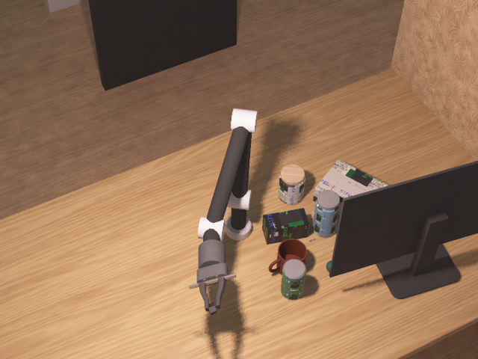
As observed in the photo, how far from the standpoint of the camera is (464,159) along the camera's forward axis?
109.49 inches

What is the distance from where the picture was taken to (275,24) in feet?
13.72

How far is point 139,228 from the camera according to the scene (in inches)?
102.10

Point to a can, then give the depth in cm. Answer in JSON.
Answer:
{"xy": [293, 279], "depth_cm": 235.3}

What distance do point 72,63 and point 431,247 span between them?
2.21 metres

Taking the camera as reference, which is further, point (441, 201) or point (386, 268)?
point (386, 268)

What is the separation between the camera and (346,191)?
8.566 ft

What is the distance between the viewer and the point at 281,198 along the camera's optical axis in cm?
265.2

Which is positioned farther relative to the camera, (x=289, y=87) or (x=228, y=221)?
(x=289, y=87)

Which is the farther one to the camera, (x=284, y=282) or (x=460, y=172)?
(x=284, y=282)

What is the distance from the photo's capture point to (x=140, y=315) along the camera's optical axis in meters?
2.41

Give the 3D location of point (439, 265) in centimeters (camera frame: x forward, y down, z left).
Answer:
(251.2, 25.6, -59.5)

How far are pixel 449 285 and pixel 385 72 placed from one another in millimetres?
884

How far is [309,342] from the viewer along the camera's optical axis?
7.746 ft

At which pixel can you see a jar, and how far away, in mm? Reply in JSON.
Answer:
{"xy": [326, 213], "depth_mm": 2481}

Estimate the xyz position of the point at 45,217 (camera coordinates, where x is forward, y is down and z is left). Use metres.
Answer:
(2.614, 0.117, 0.599)

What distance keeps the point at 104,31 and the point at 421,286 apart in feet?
6.08

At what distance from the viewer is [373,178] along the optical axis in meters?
2.64

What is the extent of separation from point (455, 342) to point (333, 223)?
2.984ft
